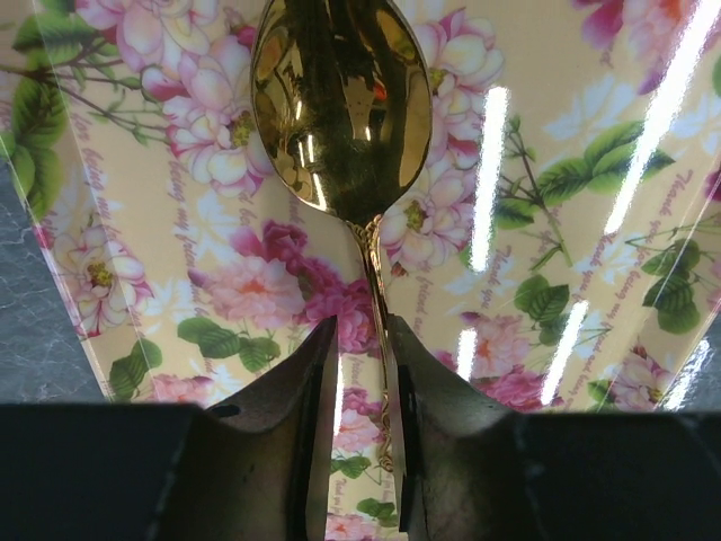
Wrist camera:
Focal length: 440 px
Q: Which one's further back, point (471, 127) or point (638, 264)?
(A) point (471, 127) (B) point (638, 264)
A: B
Q: So how far away from us is point (407, 88) in this picture?
(A) 65 millimeters (B) 101 millimeters
A: B
Q: the depth at point (282, 425)?
(A) 92 millimeters (B) 65 millimeters (C) 46 millimeters (D) 33 millimeters
A: B
Q: Let me know the depth of point (566, 173).
(A) 275 millimeters (B) 1199 millimeters (C) 575 millimeters (D) 132 millimeters
A: D
Q: What's the z-distance of point (512, 47) from the camera?
(A) 164 millimeters (B) 239 millimeters (C) 112 millimeters
A: C
